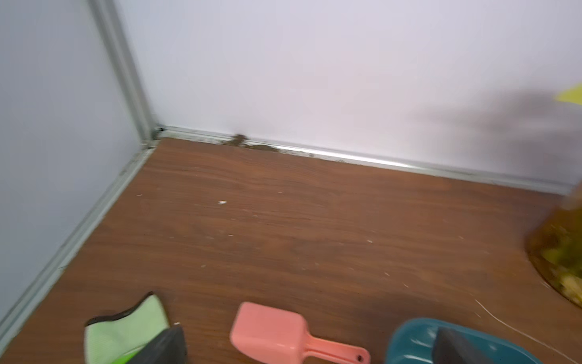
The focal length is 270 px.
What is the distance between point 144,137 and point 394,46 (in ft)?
1.673

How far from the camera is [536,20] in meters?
0.370

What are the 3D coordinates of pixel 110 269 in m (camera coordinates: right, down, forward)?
(-0.233, 0.106, 0.358)

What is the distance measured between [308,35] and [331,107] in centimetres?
12.8

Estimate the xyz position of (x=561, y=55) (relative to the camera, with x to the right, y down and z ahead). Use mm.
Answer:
(418, -184, 393)

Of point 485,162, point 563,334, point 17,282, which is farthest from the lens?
point 485,162

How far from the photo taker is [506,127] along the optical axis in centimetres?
48.4

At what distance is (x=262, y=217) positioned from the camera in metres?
0.424

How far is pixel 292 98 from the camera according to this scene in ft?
1.677

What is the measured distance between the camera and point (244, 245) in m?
0.389

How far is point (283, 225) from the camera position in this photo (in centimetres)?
41.6

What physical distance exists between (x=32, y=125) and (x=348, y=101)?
0.475 meters

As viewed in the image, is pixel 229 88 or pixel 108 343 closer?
pixel 108 343

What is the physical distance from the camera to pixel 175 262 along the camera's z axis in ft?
1.207

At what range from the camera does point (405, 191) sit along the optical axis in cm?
48.1

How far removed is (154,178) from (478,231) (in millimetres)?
553

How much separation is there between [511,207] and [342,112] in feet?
1.147

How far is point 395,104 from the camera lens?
48.7cm

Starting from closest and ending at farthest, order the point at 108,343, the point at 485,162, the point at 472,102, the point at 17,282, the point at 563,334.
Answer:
1. the point at 108,343
2. the point at 563,334
3. the point at 17,282
4. the point at 472,102
5. the point at 485,162

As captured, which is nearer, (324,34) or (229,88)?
(324,34)

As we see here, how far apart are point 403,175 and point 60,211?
0.578 meters

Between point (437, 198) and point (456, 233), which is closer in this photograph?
point (456, 233)

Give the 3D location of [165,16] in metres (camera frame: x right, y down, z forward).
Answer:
(-0.204, -0.252, 0.446)
